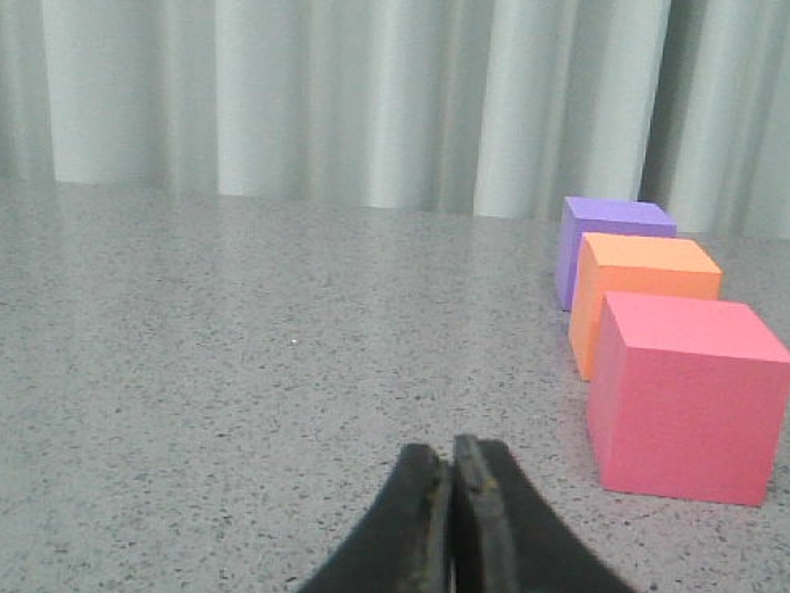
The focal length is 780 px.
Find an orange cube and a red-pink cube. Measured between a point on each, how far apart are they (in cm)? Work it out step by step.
Orange cube: pixel (615, 263), depth ~ 37.3 cm
Red-pink cube: pixel (690, 390), depth ~ 28.1 cm
Difference across the image ~ 5.2 cm
Depth difference = 37.3 - 28.1 = 9.2 cm
Straight-line distance = sqrt(difference across the image**2 + depth difference**2) = sqrt(5.2**2 + 9.2**2) = 10.6 cm
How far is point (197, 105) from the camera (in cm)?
70.8
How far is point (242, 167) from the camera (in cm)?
69.9
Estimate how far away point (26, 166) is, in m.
0.728
